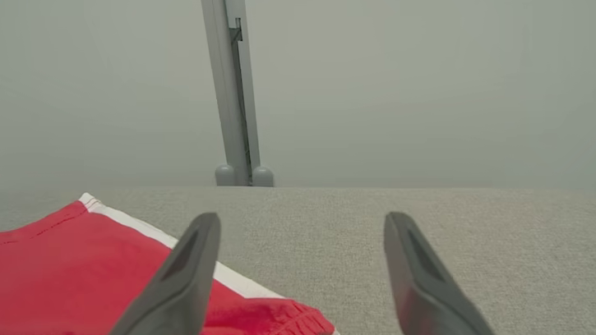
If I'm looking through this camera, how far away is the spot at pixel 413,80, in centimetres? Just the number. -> 66.4
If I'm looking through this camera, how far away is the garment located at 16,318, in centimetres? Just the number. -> 24.1
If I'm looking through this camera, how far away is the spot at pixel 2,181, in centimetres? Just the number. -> 84.1
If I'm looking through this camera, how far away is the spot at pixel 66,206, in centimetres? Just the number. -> 38.0
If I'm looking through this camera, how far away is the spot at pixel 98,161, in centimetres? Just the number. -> 80.0
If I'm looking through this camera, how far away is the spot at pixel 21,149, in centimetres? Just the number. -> 80.0
